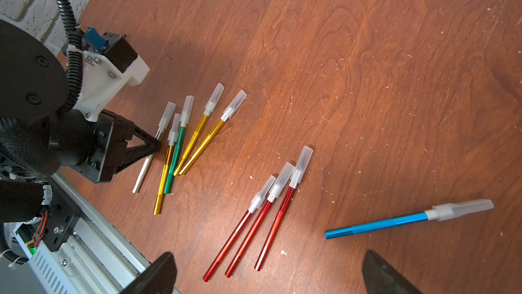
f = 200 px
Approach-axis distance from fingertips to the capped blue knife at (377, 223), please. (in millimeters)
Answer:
Approximately 79 mm.
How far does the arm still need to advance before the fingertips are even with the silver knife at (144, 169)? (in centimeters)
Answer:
Estimated 19.0 cm.
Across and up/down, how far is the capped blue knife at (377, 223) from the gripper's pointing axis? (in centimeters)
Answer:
To center the capped blue knife at (377, 223) on the tool axis, the gripper moves 10.3 cm to the right and 5.5 cm down.
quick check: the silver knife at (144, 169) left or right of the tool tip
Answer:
It's left for the silver knife at (144, 169).
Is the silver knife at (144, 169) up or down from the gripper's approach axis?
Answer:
In the tool frame, the vertical direction toward the silver knife at (144, 169) is down.
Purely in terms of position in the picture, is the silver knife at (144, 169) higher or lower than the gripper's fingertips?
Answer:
In the picture, the silver knife at (144, 169) appears higher than the gripper's fingertips.
